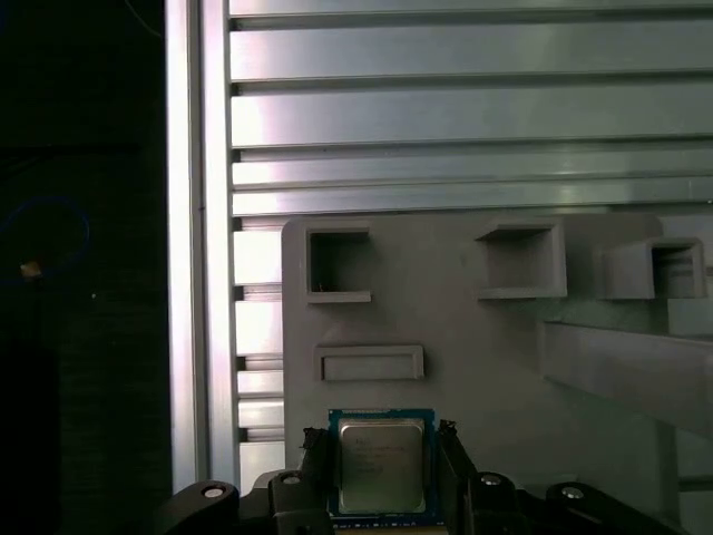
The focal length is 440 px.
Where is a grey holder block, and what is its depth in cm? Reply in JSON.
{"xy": [524, 250], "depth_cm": 24.3}
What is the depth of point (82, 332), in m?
1.08
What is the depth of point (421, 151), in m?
0.26
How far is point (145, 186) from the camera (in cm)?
110.2
